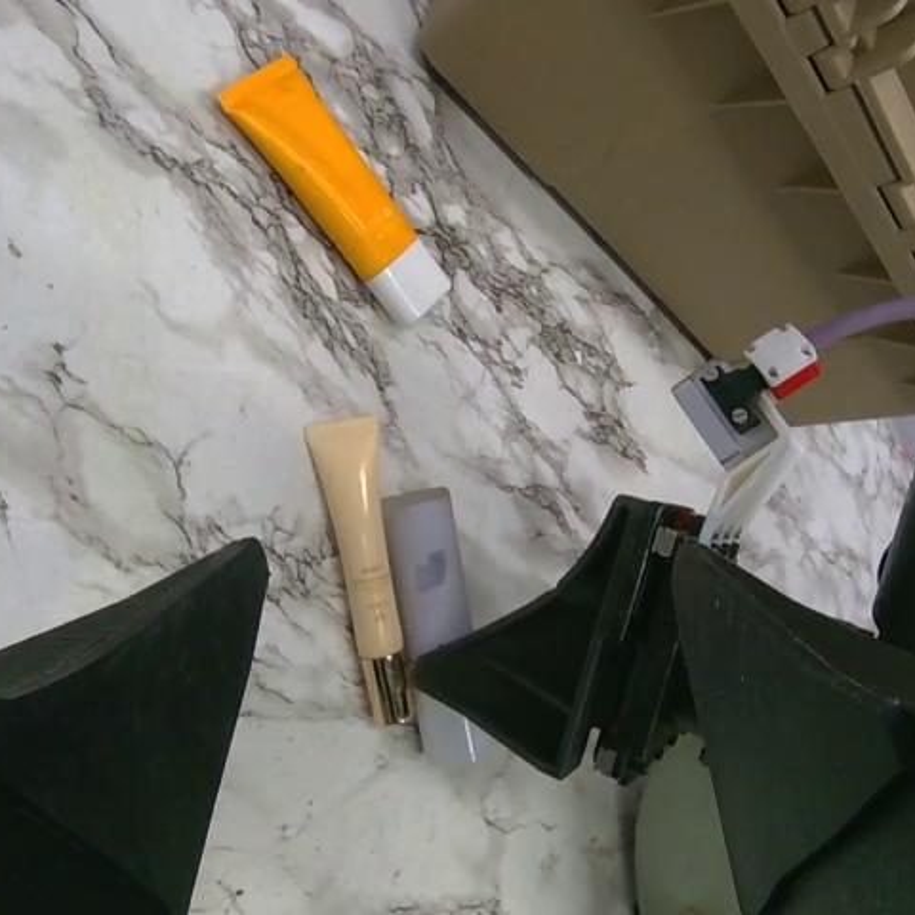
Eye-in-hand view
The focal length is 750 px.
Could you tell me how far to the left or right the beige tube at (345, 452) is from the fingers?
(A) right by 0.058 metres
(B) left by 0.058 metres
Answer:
(B) left by 0.058 metres
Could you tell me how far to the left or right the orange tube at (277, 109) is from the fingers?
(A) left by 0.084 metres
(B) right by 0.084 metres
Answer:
(A) left by 0.084 metres
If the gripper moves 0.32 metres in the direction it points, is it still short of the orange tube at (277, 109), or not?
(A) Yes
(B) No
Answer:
(B) No
